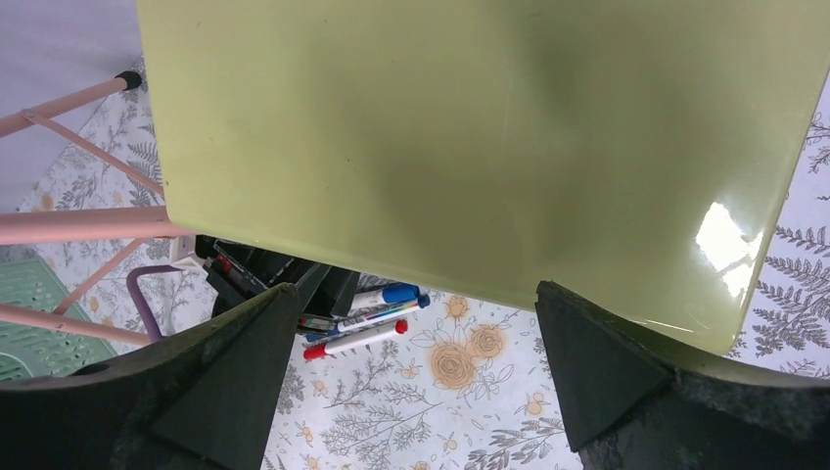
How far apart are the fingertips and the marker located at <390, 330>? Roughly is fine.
25 centimeters
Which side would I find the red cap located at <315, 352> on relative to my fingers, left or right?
left
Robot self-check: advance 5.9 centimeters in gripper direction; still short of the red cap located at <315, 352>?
yes
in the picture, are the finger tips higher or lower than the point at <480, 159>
lower
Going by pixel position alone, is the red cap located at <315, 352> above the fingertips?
no
